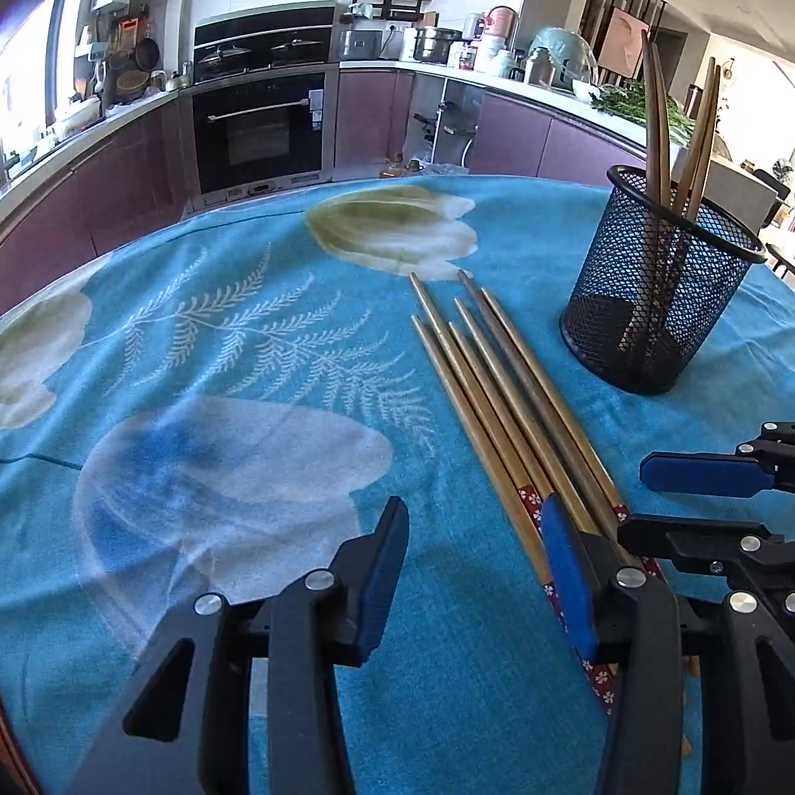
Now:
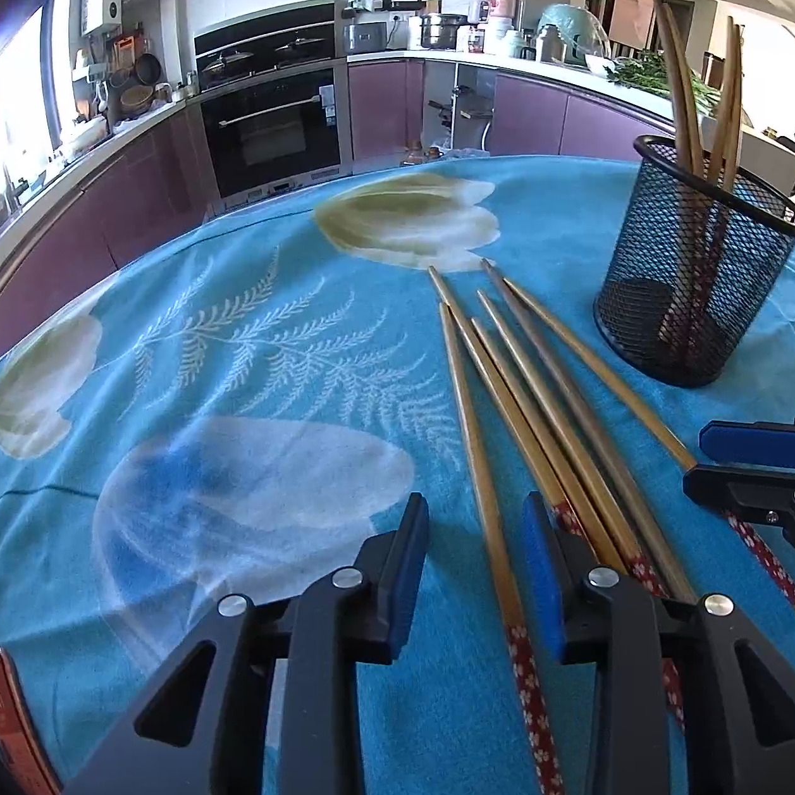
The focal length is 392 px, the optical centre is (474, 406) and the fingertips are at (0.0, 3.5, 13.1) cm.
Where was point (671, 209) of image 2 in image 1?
[637, 232]
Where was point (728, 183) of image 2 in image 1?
[691, 212]
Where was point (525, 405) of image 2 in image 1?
[496, 403]
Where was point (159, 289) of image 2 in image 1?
[150, 274]
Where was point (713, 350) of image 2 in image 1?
[668, 361]
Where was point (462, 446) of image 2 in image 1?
[436, 435]
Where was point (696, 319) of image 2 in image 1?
[654, 332]
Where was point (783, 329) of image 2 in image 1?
[738, 349]
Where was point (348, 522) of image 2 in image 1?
[330, 497]
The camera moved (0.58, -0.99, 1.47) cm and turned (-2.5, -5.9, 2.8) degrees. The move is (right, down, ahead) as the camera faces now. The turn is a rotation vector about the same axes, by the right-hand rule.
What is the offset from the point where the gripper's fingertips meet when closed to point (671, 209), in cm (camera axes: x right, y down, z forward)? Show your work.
Same point in image 1: (637, 232)
Lens distortion: too large to triangulate
Estimated depth ≈ 12.4 cm
Right of the camera ≈ 7.7 cm
Down from the camera ≈ -7.7 cm
From the fingertips = (right, down, depth) - fingertips = (7.7, -7.7, 12.4) - (0.0, 3.5, 13.1) = (7.7, -11.2, -0.7) cm
If I closed now, would that point be between the fingertips? no
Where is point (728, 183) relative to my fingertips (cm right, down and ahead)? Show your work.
Same point in image 1: (691, 212)
Lens distortion: too large to triangulate
Estimated depth ≈ 14.1 cm
Right of the camera ≈ 12.7 cm
Down from the camera ≈ -11.2 cm
From the fingertips = (right, down, depth) - fingertips = (12.7, -11.2, 14.1) - (0.0, 3.5, 13.1) = (12.7, -14.7, 1.0) cm
If I closed now, would that point be between the fingertips? no
